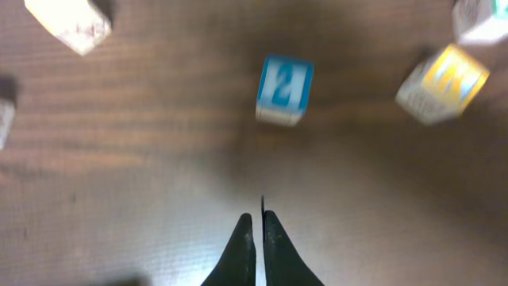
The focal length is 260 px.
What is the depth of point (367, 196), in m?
0.18
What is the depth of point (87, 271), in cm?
16.8
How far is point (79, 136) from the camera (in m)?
0.18
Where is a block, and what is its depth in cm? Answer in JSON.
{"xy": [288, 72], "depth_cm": 15.6}
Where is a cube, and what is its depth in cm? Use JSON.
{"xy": [73, 19], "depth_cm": 15.8}
